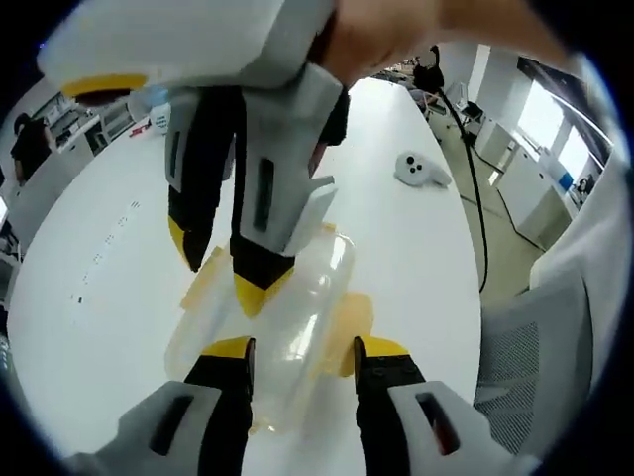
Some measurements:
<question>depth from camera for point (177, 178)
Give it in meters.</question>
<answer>Looks like 0.093 m.</answer>
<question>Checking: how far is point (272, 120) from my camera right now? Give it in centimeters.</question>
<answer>5.5 cm from the camera.</answer>
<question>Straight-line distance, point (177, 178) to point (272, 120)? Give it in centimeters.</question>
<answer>7.2 cm or so.</answer>
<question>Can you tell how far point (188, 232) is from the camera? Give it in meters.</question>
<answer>0.114 m or so.</answer>
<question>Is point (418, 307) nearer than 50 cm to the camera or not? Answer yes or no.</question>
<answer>yes</answer>
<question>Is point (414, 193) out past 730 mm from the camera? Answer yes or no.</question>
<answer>no</answer>
